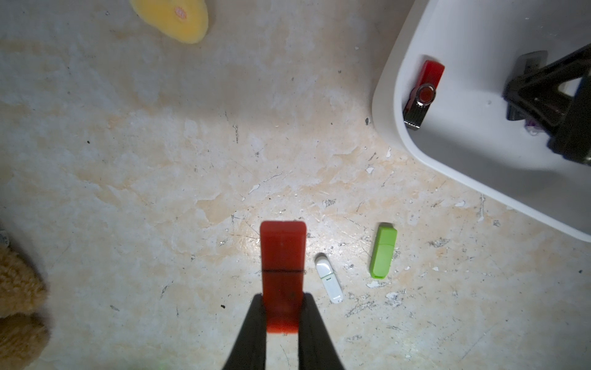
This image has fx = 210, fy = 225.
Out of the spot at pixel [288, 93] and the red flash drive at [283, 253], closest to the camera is the red flash drive at [283, 253].
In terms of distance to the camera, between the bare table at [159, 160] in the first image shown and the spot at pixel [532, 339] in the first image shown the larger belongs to the spot at pixel [532, 339] in the first image shown.
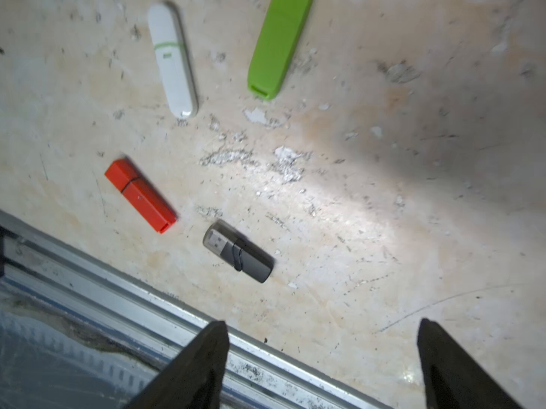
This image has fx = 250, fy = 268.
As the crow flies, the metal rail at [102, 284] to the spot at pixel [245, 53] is 22.9 centimeters.
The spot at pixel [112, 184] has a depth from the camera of 21.2 centimeters.
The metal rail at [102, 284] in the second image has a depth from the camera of 25.8 centimeters.
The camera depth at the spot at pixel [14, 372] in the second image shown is 33.4 centimeters.
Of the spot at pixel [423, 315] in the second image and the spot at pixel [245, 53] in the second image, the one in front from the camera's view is the spot at pixel [245, 53] in the second image.
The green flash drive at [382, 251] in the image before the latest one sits 22.8 centimeters from the camera.
